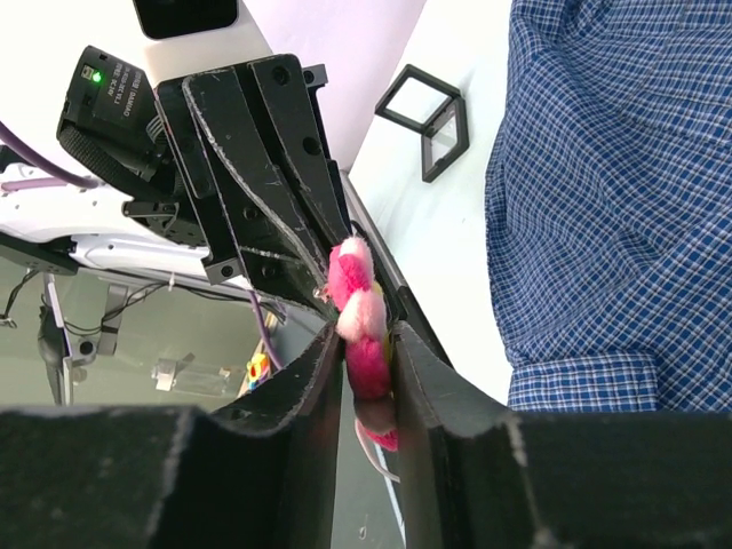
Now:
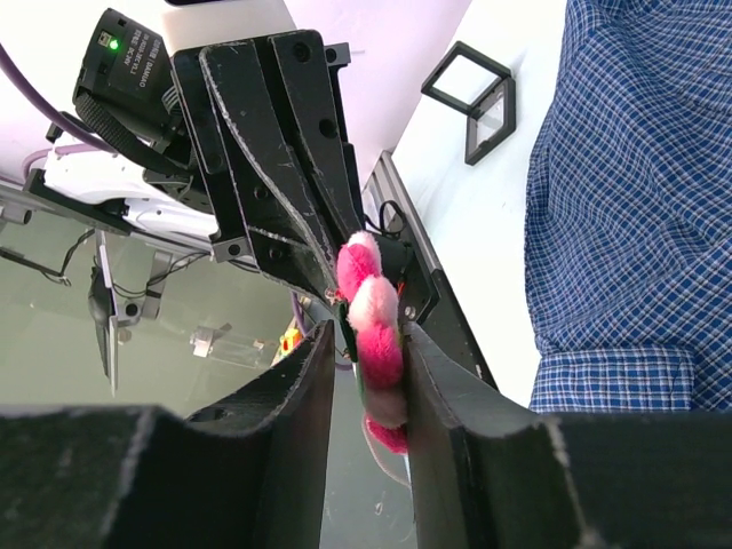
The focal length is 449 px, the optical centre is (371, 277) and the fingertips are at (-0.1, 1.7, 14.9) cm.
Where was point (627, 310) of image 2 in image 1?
[590, 319]
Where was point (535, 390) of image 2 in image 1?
[510, 402]
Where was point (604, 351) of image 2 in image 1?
[572, 360]
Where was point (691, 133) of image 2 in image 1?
[633, 148]
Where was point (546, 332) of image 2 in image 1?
[515, 344]
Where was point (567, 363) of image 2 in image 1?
[539, 373]
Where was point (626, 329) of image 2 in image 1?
[591, 338]
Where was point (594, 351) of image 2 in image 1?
[563, 361]
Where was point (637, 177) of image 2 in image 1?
[588, 191]
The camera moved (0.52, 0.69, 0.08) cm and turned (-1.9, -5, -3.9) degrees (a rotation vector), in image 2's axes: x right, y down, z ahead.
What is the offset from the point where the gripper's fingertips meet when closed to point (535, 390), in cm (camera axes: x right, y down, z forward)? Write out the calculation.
In image 1: (510, 402)
Lens distortion: small, but the parallax is too slight for a reliable depth
Estimated depth ≈ 27.8 cm
Right of the camera ≈ 10.3 cm
Down from the camera ≈ 7.1 cm
Offset = (right, down, depth) − fingertips = (10.3, 7.1, 27.8) − (-0.1, 1.7, 14.9) = (10.4, 5.4, 12.9) cm
Between the fingers? no
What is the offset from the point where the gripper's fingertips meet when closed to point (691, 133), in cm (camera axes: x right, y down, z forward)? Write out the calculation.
In image 1: (633, 148)
Lens distortion: small, but the parallax is too slight for a reliable depth
Estimated depth ≈ 25.2 cm
Right of the camera ≈ 18.3 cm
Down from the camera ≈ -8.2 cm
Offset = (right, down, depth) − fingertips = (18.3, -8.2, 25.2) − (-0.1, 1.7, 14.9) = (18.4, -9.9, 10.3) cm
Between the fingers? no
